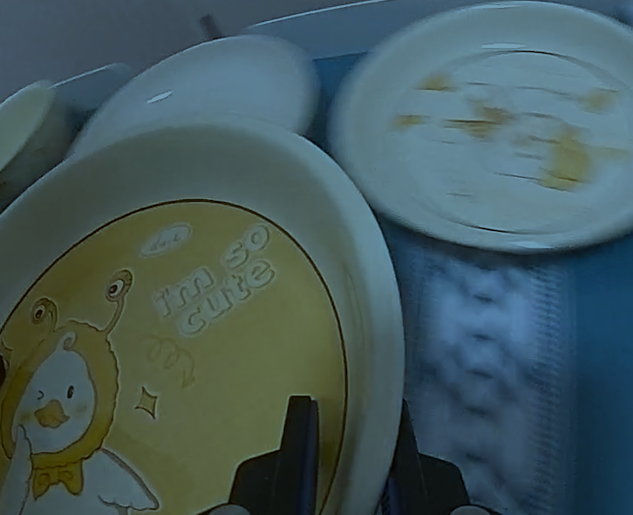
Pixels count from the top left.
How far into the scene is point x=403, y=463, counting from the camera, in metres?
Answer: Maybe 0.092 m.
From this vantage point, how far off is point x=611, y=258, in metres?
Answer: 0.205 m or so.
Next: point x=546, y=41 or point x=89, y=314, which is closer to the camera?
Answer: It looks like point x=89, y=314 is nearer.
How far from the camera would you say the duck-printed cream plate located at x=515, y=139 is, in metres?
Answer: Roughly 0.231 m from the viewpoint.
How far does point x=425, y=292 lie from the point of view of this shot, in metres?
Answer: Depth: 0.223 m.
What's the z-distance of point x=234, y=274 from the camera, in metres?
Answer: Maybe 0.156 m.
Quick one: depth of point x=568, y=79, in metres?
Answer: I'd say 0.235 m.
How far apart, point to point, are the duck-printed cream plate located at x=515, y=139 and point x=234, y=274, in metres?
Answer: They're about 0.150 m apart.
